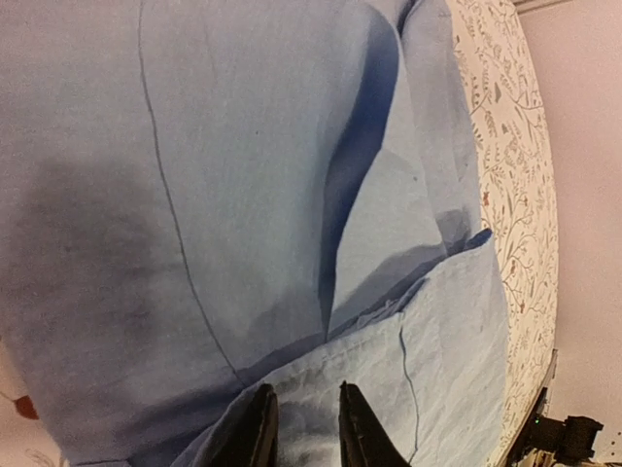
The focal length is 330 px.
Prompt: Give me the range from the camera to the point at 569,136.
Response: Around 450 mm

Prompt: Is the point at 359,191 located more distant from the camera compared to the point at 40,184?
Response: Yes

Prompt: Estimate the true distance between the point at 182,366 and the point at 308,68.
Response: Around 116 mm

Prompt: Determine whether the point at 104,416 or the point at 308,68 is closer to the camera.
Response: The point at 104,416

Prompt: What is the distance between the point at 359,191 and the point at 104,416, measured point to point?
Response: Around 118 mm

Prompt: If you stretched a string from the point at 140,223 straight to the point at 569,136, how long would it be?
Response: Around 650 mm

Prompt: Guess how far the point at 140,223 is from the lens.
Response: Around 86 mm

